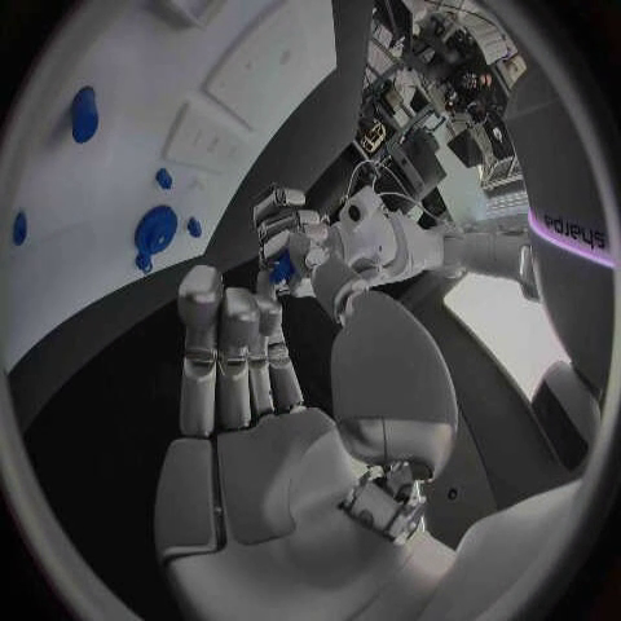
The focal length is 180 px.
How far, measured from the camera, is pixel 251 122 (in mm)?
169

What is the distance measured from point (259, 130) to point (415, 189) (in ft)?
4.00

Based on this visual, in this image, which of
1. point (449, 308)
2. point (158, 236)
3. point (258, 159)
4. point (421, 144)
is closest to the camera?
point (158, 236)

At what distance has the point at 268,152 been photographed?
26.2cm

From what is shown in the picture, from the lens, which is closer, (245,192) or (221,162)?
(221,162)

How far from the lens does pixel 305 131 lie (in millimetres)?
291

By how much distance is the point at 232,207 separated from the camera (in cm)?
31.3

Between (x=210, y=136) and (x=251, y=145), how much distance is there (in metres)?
0.09

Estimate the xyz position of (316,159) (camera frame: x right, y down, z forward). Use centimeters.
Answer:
(3.4, -36.9, 45.8)

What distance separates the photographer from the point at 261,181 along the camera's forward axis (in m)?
0.33

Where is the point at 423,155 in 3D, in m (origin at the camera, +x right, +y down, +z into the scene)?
(0.861, -0.897, 0.897)

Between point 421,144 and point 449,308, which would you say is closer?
point 421,144

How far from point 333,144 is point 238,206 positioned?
0.35m

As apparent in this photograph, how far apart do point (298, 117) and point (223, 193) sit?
17.1 centimetres

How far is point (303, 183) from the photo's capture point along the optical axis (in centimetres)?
54.3

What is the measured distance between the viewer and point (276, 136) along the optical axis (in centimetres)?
23.9

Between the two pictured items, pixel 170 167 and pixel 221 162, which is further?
pixel 221 162

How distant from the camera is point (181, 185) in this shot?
161 mm

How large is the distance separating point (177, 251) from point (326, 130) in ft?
1.32

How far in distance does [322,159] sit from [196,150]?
0.48 m

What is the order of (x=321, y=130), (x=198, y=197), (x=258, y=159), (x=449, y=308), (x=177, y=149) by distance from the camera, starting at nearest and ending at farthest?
(x=177, y=149) → (x=198, y=197) → (x=258, y=159) → (x=321, y=130) → (x=449, y=308)

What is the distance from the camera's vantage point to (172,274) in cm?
28.2

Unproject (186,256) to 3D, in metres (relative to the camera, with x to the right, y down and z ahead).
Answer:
(-0.229, -0.083, 0.285)
